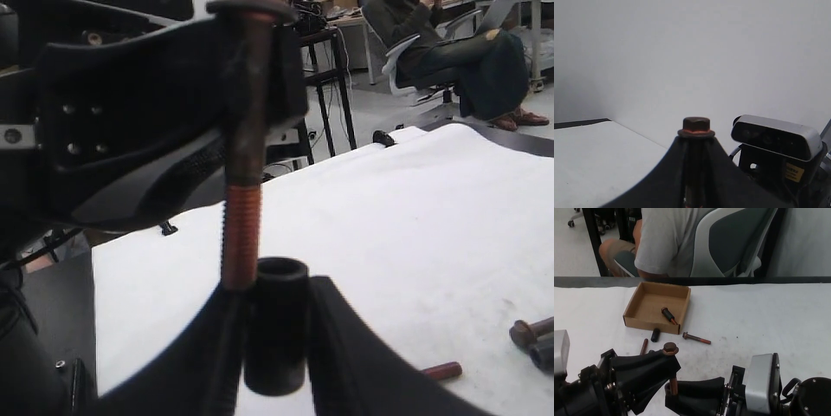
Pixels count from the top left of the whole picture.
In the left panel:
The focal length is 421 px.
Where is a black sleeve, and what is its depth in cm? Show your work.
Location: (275, 324)
Edge pixels: (271, 396), (284, 257)
Apparent size = sqrt((284 - 271)^2 + (396 - 257)^2) = 140 px
Real size ≈ 3.5 cm
Depth = focal length * real size / apparent size = 421 * 3.5 / 140 = 10.5 cm
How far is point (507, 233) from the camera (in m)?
0.443
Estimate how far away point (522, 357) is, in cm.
30.3
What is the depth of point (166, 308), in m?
0.462
